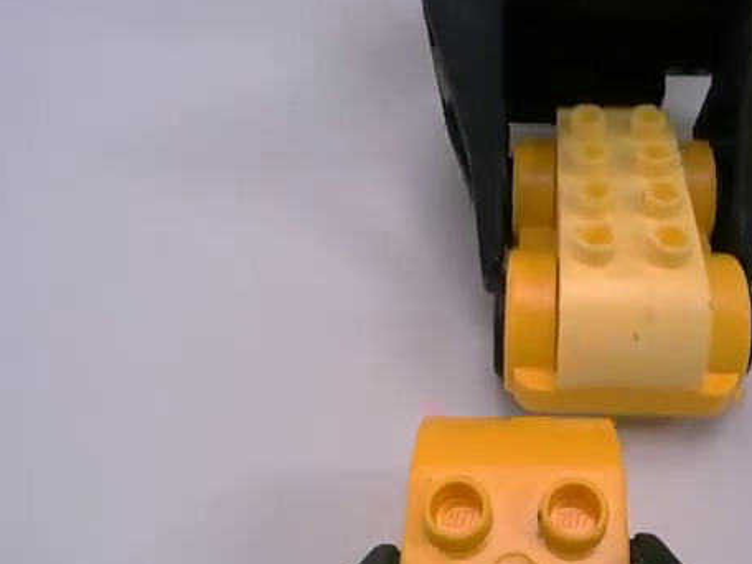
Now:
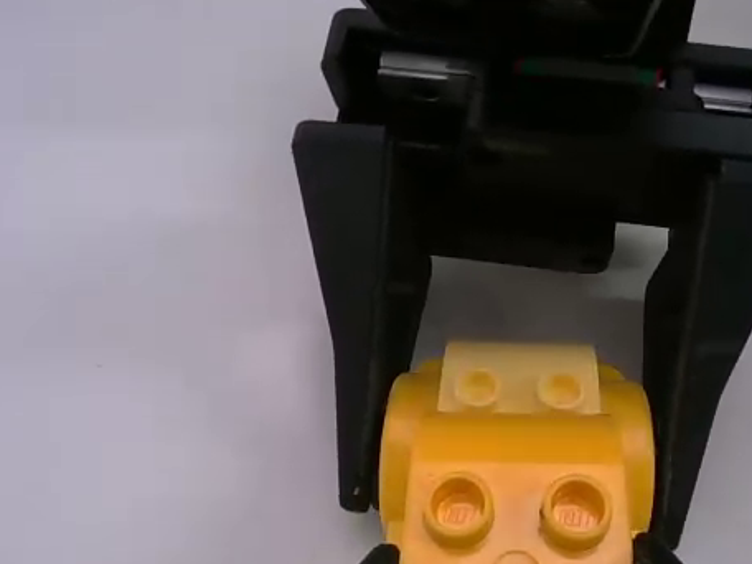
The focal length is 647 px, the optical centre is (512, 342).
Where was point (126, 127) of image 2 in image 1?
[278, 16]
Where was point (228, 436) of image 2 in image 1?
[363, 187]
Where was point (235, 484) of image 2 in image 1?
[368, 212]
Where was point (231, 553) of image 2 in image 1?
[367, 247]
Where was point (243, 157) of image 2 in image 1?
[366, 34]
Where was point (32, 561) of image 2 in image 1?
[235, 246]
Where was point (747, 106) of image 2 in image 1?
out of view
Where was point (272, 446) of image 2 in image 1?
[394, 193]
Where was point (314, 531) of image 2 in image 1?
[424, 238]
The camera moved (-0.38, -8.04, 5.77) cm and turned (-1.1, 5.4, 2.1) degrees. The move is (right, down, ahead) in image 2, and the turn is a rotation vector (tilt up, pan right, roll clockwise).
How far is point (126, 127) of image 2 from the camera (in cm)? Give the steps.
Match in image 1: (278, 16)
Lens distortion: small
Without the rotation = (278, 16) rotated by (1.1, -5.4, -2.1) degrees = (191, -3)
Parallax in y = -3 − 127 = -130 px
Pixels from centre = -3 − 342 = -345 px
Depth = (focal length × move down − pixels from centre × move ahead) / parallax = (647 × (-8.04) − (-345) × 5.77) / (-130) = (-5201.88 − (-1990.65)) / (-130) = -3211.23 / (-130) = 24.7 cm
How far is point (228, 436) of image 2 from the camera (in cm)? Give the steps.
Match in image 1: (363, 187)
Lens distortion: small
Without the rotation = (363, 187) rotated by (1.1, -5.4, -2.1) degrees = (290, 176)
Parallax in y = 176 − 436 = -260 px
Pixels from centre = 176 − 342 = -166 px
Depth = (focal length × move down − pixels from centre × move ahead) / parallax = (647 × (-8.04) − (-166) × 5.77) / (-260) = (-5201.88 − (-957.82)) / (-260) = -4244.06 / (-260) = 16.3 cm
